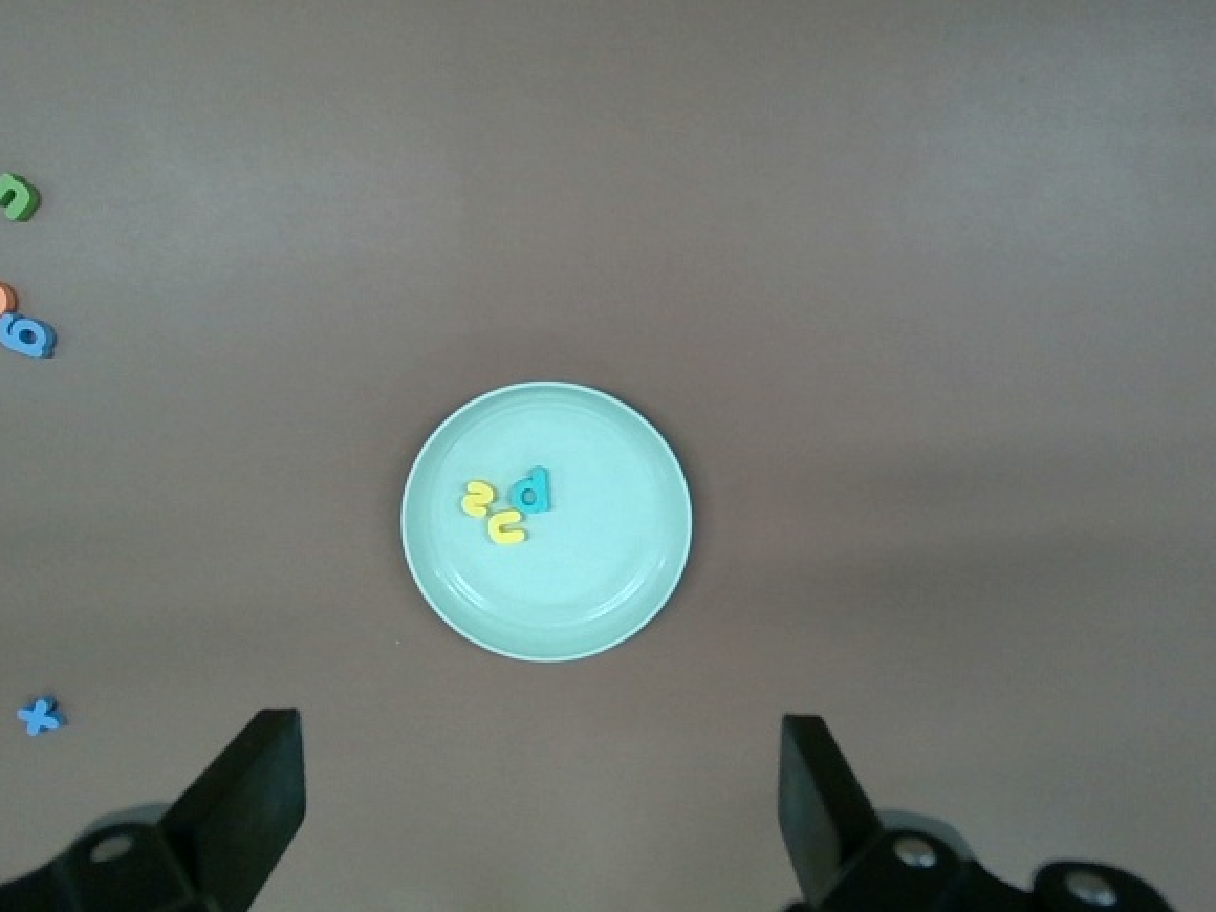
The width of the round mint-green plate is 20 centimeters.
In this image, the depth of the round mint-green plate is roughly 59 centimeters.
